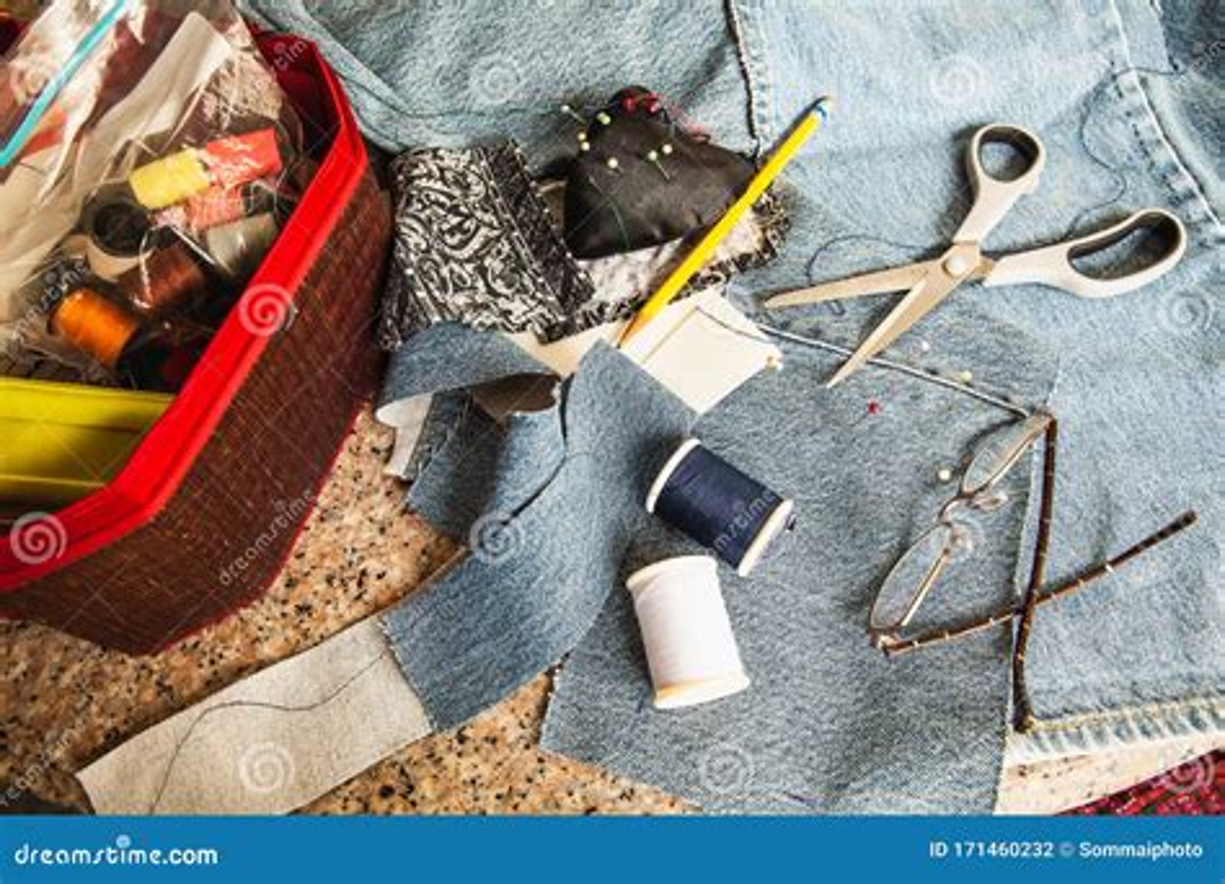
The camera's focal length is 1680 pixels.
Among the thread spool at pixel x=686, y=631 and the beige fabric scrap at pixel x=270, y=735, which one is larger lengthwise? beige fabric scrap
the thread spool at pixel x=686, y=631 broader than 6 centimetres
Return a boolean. false
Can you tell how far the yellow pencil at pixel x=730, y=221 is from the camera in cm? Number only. 80.8
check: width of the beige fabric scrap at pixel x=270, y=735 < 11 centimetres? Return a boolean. true
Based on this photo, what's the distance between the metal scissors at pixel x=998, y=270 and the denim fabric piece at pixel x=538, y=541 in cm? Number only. 26.9
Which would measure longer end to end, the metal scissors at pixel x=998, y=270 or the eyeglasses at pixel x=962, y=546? metal scissors
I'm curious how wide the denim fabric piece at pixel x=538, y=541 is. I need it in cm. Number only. 9.5
